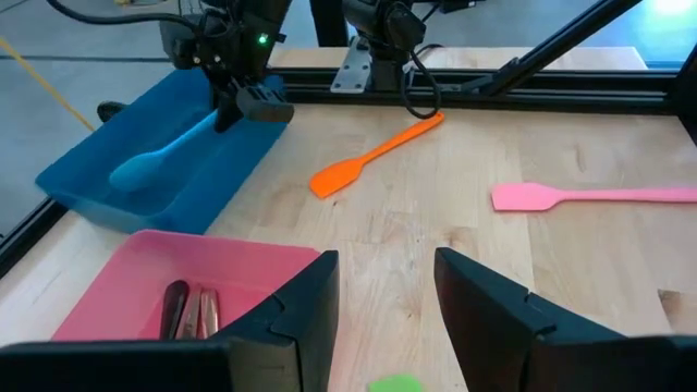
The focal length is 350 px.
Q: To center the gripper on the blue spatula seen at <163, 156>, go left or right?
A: left
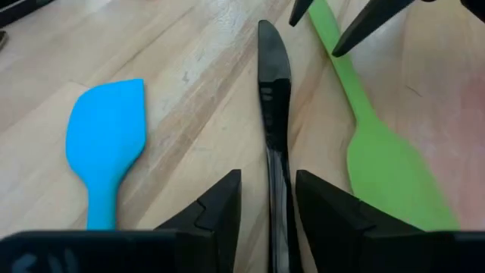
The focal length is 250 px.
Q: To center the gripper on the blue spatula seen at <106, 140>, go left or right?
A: left
